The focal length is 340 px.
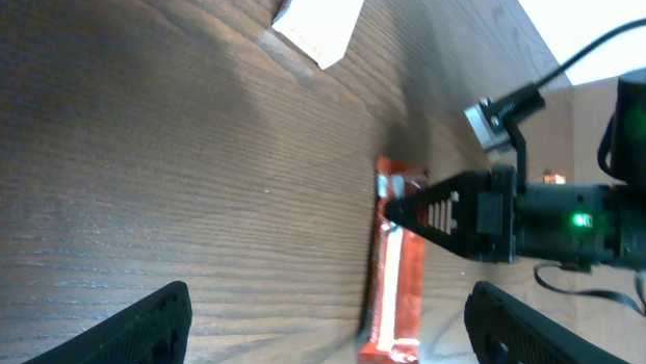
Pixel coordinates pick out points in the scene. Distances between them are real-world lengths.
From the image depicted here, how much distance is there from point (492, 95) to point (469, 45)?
0.094m

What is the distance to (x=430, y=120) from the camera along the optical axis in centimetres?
38.3

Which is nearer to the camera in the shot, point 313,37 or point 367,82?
point 313,37

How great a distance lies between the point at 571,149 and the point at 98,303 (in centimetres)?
105.1

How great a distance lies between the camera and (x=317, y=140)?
0.266 m

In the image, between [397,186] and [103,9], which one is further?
[397,186]

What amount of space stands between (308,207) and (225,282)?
0.081 metres

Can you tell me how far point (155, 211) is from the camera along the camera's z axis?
18.4 centimetres

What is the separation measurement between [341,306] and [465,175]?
5.62 inches

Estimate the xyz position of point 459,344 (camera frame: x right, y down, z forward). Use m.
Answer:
(0.168, 0.201, 0.412)

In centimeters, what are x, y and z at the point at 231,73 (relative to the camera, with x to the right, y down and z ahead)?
(-5.9, -7.0, 21.7)

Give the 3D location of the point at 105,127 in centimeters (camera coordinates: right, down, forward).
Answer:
(-10.9, -2.7, 16.9)

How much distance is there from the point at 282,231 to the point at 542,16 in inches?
28.95

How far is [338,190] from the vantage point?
0.917 feet

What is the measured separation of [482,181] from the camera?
23.8 cm

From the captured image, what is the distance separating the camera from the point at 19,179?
0.147 metres

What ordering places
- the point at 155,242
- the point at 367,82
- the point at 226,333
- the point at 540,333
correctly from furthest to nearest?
the point at 367,82, the point at 226,333, the point at 155,242, the point at 540,333

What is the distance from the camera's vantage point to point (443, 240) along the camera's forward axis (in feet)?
0.825

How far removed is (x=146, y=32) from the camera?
18.3 centimetres

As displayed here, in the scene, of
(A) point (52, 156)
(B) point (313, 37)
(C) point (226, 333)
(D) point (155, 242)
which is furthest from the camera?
(B) point (313, 37)

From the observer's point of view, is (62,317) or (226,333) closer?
(62,317)

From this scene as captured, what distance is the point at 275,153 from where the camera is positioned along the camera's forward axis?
23.8cm

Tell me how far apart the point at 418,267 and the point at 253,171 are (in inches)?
7.12
